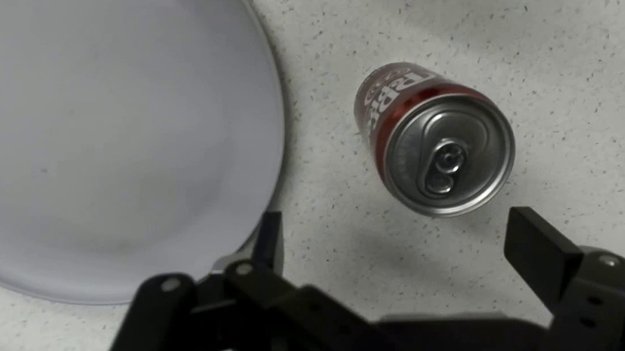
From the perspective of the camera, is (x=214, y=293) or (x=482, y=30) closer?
(x=214, y=293)

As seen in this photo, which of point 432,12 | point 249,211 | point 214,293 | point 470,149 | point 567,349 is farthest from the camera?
point 249,211

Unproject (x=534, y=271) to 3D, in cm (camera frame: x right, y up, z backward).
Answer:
(7.5, -3.3, -14.0)

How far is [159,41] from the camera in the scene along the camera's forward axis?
0.252m

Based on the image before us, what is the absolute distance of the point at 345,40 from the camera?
25.4 cm

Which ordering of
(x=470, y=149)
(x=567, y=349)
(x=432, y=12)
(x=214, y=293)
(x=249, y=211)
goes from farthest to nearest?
(x=249, y=211)
(x=432, y=12)
(x=470, y=149)
(x=214, y=293)
(x=567, y=349)

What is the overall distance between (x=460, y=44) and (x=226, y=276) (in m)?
0.212

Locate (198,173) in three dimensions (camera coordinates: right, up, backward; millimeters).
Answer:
(-77, 1, -281)

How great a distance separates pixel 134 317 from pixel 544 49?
0.268 metres

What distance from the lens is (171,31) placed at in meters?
0.251

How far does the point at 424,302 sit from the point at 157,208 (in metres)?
0.210

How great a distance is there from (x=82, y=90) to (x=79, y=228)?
97 millimetres

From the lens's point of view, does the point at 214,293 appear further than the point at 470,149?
No

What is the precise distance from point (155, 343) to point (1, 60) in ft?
0.820

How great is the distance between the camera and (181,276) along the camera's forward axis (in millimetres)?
112

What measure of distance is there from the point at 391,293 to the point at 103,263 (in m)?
0.213

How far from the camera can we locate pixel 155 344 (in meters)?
0.087

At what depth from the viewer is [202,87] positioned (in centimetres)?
26.2

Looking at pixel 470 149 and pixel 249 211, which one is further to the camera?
pixel 249 211

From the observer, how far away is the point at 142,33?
25.1 centimetres

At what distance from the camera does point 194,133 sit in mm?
272

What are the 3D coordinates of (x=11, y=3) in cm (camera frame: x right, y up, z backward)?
(-17.3, 9.9, -24.4)

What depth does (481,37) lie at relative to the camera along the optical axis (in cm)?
25.4
